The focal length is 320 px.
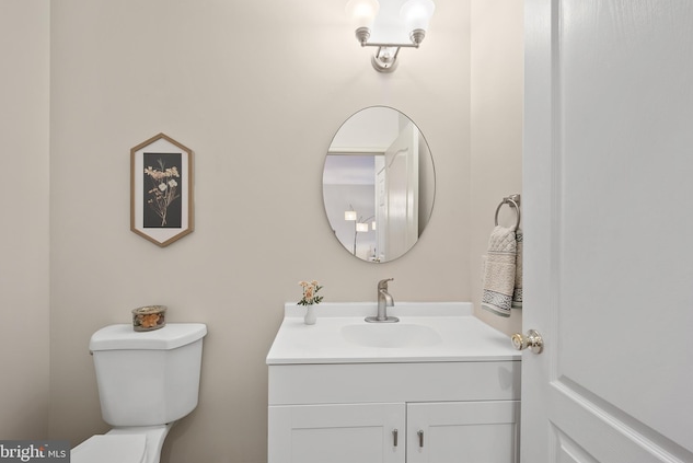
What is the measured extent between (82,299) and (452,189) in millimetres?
1764

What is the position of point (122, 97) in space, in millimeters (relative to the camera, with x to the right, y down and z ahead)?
(-1006, -598, 1432)

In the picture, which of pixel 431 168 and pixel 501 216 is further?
pixel 431 168

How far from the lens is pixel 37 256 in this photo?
4.45 feet

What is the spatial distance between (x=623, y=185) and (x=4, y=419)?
2076 millimetres

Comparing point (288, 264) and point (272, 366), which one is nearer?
point (272, 366)

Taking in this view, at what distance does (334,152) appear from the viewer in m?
1.48

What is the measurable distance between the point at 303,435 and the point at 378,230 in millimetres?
864

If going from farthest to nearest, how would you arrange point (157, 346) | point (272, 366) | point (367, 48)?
point (367, 48) > point (157, 346) > point (272, 366)

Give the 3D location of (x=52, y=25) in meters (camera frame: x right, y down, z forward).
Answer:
(-1.31, -0.91, 1.41)

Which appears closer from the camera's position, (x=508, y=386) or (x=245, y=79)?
(x=508, y=386)

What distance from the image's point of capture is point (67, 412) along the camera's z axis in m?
1.42

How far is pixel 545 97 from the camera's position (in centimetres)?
80

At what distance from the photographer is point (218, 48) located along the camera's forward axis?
4.79 ft

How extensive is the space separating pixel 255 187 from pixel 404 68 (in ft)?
2.93

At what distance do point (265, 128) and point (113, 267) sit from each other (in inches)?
36.5

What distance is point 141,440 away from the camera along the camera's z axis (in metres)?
1.12

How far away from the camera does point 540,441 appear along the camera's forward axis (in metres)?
0.83

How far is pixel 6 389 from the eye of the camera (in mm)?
1229

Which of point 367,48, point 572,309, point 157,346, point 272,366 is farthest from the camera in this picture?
point 367,48

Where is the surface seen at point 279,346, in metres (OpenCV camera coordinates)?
(-0.23, 0.39, 1.09)

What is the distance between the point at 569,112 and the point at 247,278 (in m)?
1.30

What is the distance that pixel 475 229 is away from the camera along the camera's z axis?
1.48 meters
